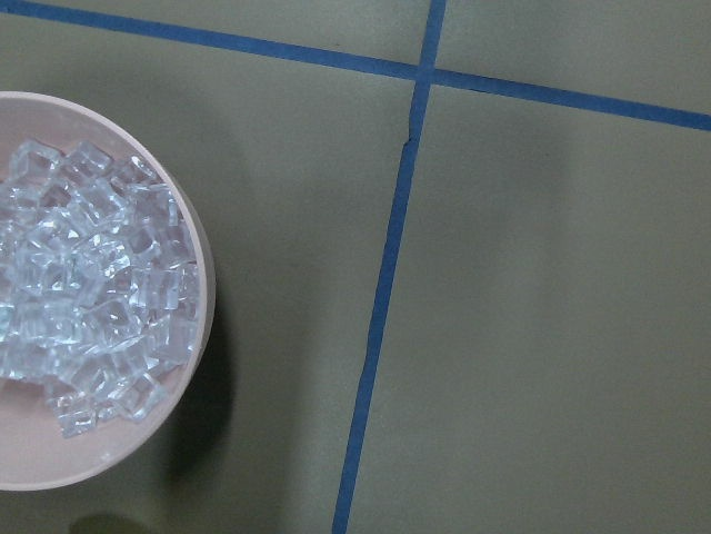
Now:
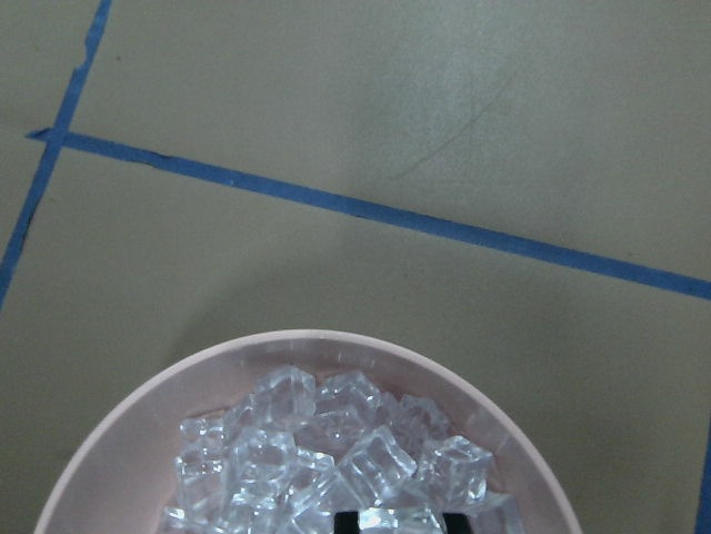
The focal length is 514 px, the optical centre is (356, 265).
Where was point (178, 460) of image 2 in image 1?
out of view
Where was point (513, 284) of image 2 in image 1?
[241, 76]
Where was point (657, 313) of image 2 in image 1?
[357, 92]
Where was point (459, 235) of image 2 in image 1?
[195, 38]
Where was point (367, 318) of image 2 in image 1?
[124, 115]
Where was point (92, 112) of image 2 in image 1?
out of view
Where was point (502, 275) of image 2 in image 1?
[232, 69]
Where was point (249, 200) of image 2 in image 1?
[19, 22]
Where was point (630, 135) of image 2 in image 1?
out of view
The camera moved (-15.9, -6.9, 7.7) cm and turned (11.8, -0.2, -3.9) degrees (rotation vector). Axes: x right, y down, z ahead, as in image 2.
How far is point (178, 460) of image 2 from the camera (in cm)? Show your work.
Same point in image 1: out of view, so can't triangulate
Depth by eye: about 23.7 cm
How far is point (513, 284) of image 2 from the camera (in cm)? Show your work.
Same point in image 1: (241, 76)
Lens distortion: small
Corrected for the turn = (241, 76) rotated by (-11.8, 0.2, 3.9) degrees = (258, 182)
Parallax in x = 258 - 513 = -255 px
Pixels from centre = 258 - 356 = -98 px
Depth = (focal length * move right - pixels from centre * move ahead) / parallax = (514 * (-15.9) - (-98) * 7.7) / (-255) = (-8172.6 - (-754.6)) / (-255) = -7418 / (-255) = 29.1 cm
